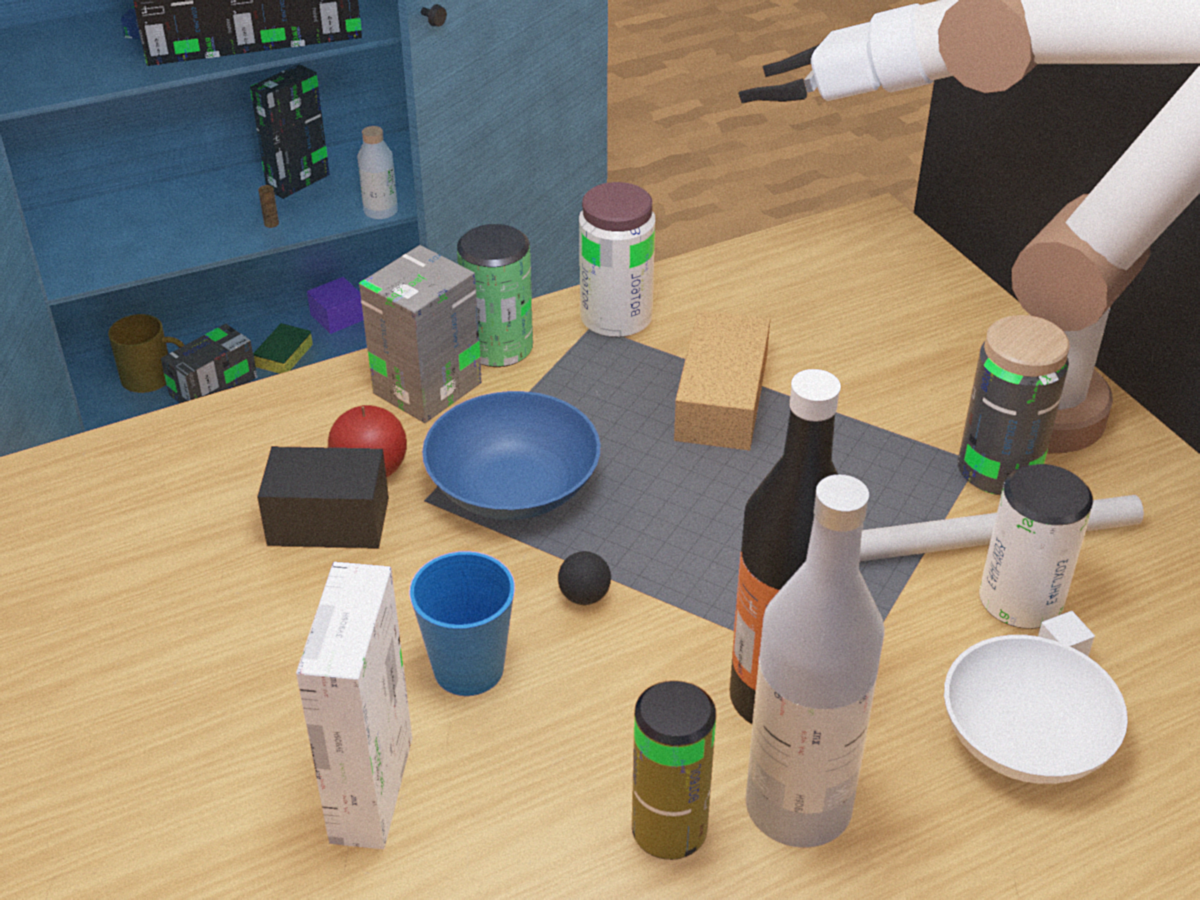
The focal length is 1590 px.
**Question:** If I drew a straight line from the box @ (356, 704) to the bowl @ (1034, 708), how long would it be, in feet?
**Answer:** 1.7 ft

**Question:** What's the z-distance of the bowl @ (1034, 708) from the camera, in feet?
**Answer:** 3.9 ft

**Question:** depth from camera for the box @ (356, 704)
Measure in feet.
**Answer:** 3.2 ft

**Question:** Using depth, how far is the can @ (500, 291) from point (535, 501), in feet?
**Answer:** 0.7 ft

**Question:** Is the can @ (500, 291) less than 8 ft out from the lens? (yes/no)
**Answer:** yes

